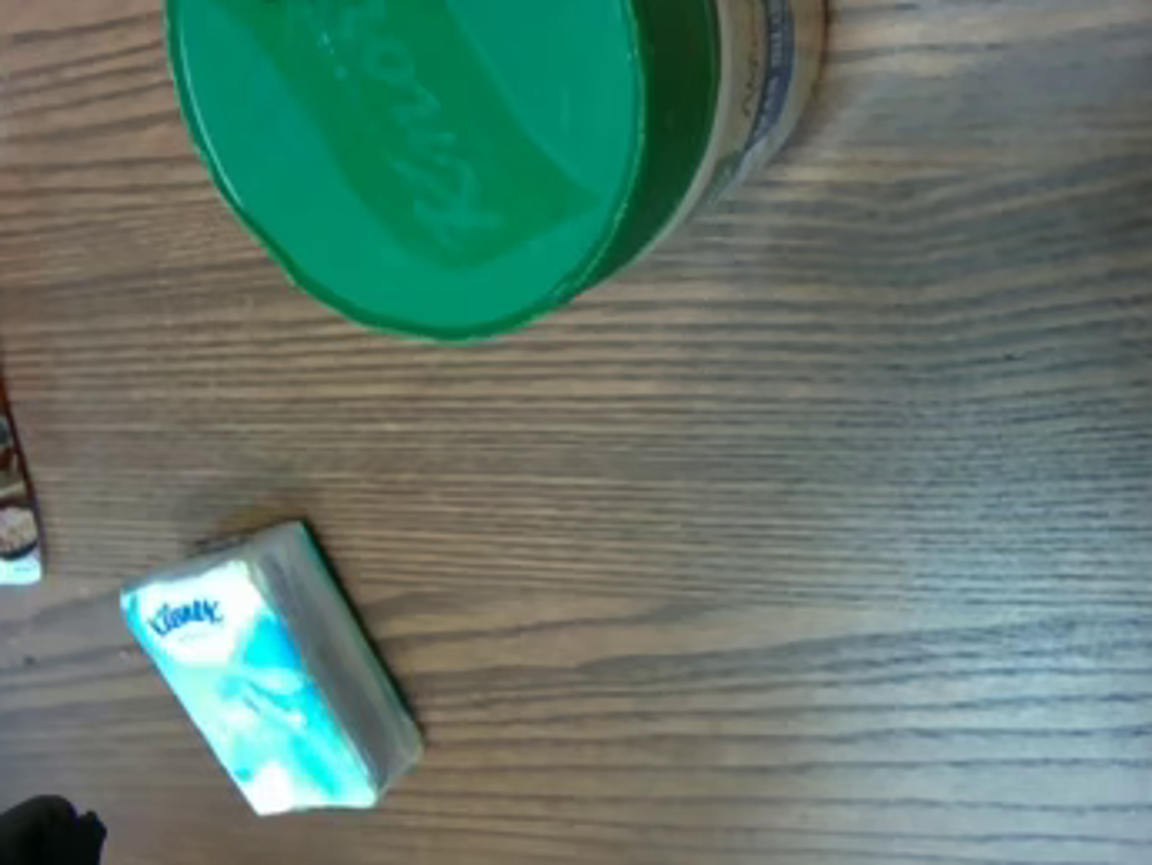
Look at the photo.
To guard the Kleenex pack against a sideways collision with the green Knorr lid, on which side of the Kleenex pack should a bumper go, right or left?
Right.
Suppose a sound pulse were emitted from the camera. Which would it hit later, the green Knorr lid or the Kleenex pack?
The Kleenex pack.
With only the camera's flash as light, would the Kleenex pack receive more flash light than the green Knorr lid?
No.
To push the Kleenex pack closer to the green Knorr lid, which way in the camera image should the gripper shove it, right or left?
Right.
